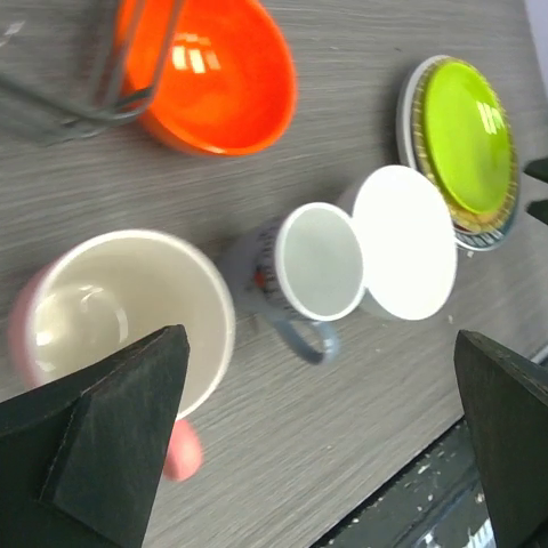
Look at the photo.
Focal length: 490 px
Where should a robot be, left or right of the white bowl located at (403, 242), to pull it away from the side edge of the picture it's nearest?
Left
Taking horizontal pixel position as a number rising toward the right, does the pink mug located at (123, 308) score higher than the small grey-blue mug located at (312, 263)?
No
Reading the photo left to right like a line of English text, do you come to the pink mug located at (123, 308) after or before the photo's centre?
Before
